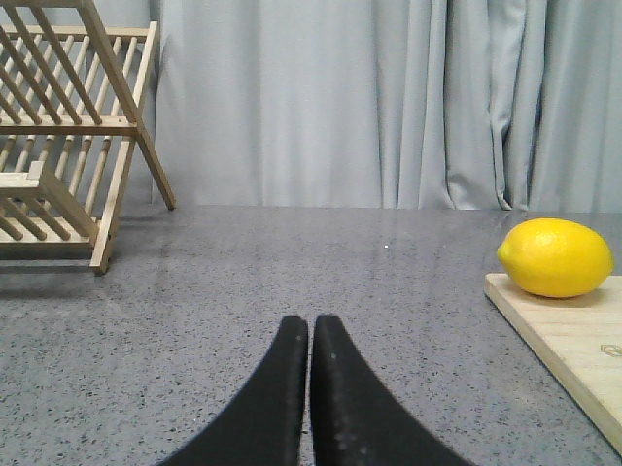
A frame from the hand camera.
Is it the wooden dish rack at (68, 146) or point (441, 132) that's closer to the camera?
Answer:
Going with the wooden dish rack at (68, 146).
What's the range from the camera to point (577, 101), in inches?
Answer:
It's roughly 29.5 in from the lens.
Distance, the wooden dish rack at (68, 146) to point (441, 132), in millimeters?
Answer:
526 mm or so.
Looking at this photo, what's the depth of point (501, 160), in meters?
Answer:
About 0.753 m.
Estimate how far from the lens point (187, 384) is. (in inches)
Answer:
Roughly 12.2 in from the viewpoint.
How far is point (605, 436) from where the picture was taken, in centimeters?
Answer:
Depth: 26.4 cm.
